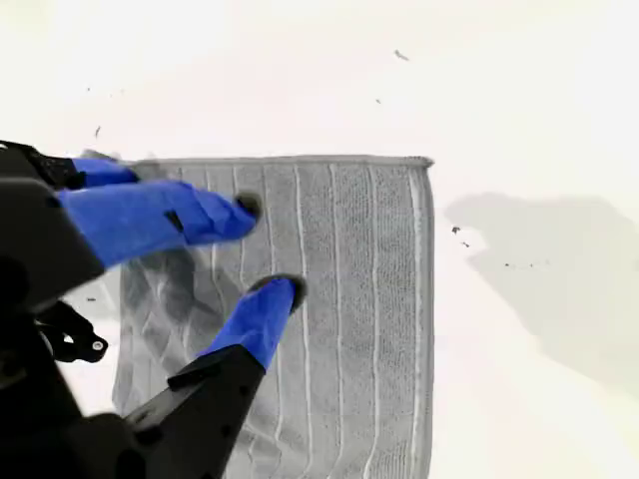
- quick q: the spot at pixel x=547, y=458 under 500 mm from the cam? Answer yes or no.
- Yes.
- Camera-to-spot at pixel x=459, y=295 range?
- Approx. 205 mm.
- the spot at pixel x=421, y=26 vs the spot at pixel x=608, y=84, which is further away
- The spot at pixel x=421, y=26.
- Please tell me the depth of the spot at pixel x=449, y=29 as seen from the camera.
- Approx. 188 mm.
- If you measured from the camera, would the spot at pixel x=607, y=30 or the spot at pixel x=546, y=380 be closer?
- The spot at pixel x=607, y=30.
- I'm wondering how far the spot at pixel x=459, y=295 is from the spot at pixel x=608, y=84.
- Approx. 101 mm.
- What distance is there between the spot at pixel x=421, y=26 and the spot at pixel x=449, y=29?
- Approx. 12 mm.
